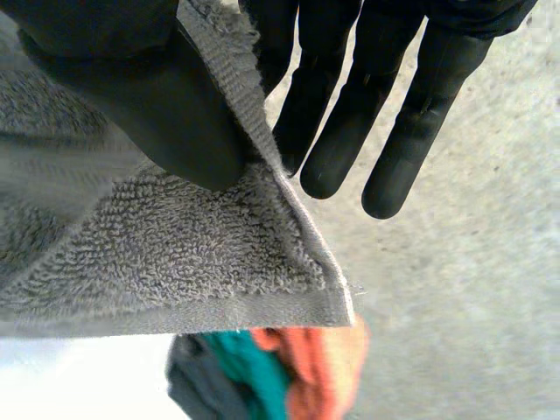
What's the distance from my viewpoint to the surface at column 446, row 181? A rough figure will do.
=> 0.67 metres
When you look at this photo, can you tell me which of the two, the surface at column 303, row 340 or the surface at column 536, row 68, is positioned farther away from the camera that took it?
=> the surface at column 536, row 68
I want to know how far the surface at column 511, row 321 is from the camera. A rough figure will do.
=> 0.73 metres
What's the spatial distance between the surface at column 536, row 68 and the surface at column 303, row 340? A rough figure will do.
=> 0.60 metres
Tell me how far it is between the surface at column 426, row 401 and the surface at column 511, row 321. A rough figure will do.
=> 0.29 metres
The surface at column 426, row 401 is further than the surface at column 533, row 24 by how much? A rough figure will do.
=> 0.28 metres
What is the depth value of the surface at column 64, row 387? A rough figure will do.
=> 0.28 metres
